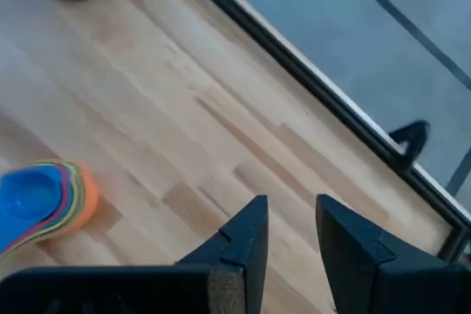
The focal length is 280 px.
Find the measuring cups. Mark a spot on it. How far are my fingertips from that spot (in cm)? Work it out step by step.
Where the fingertips would meet: pixel (296, 206), depth ≈ 10.9 cm
Measuring cups: pixel (44, 202), depth ≈ 29.0 cm
Forward = object depth - fingertip depth = 29.0 - 10.9 = 18.1 cm
Right of the fingertips ≈ -24.3 cm
Down from the fingertips ≈ 2.7 cm
Straight-line distance = √(forward² + right² + down²) = √(18.1² + (-24.3)² + 2.7²) = 30.4 cm
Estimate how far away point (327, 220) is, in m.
0.089
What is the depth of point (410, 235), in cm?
44.9
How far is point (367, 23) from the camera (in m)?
1.597
